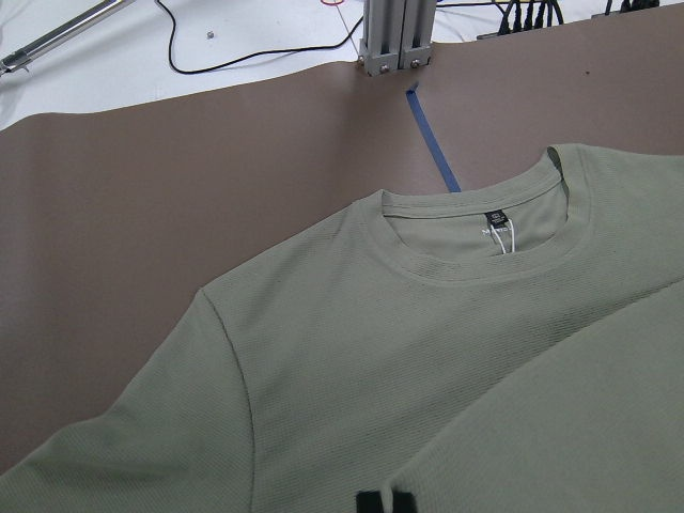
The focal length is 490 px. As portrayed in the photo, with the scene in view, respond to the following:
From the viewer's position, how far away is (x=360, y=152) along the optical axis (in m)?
0.45

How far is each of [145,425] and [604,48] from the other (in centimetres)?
56.1

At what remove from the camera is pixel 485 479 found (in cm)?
20.7

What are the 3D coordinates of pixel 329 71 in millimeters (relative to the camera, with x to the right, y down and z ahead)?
(-14, -188, 505)

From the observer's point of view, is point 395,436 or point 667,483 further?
point 395,436

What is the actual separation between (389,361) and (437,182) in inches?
6.72

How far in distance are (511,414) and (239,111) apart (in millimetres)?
374

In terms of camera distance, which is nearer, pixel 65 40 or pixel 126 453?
pixel 126 453

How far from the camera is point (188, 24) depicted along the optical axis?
2.346ft

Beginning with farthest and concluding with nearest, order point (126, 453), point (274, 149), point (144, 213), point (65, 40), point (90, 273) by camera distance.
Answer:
point (65, 40) > point (274, 149) > point (144, 213) > point (90, 273) > point (126, 453)

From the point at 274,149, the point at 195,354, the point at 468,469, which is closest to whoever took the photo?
the point at 468,469

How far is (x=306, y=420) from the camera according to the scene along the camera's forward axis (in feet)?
1.08

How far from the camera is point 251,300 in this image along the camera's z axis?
37.6 cm

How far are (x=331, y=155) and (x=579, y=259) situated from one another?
0.744 ft

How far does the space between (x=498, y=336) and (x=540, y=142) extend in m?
0.20

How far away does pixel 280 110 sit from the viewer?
480 mm

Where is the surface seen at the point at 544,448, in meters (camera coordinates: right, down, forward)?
(0.092, 0.088, 0.225)

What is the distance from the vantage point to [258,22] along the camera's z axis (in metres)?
0.71

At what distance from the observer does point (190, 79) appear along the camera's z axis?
655 millimetres

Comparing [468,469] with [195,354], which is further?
[195,354]

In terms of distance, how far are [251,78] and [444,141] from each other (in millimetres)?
320

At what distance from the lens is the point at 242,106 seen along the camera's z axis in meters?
0.48

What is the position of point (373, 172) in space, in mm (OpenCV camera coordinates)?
(27, -73, 440)
